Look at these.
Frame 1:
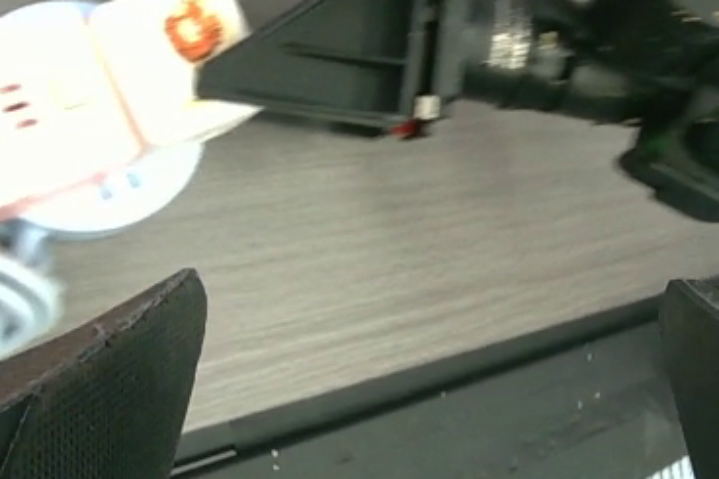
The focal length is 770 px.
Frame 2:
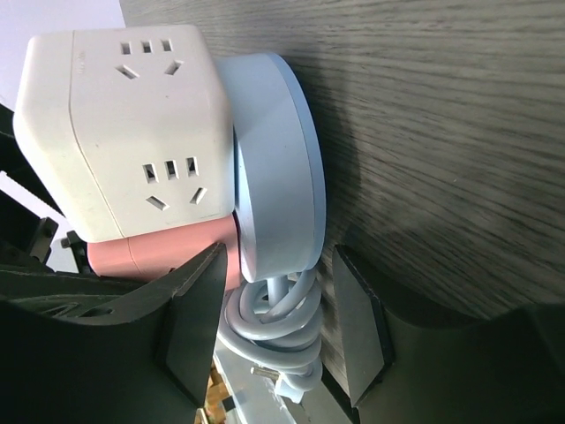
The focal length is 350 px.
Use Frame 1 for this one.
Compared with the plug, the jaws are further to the right in the image.
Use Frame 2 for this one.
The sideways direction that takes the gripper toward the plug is left.
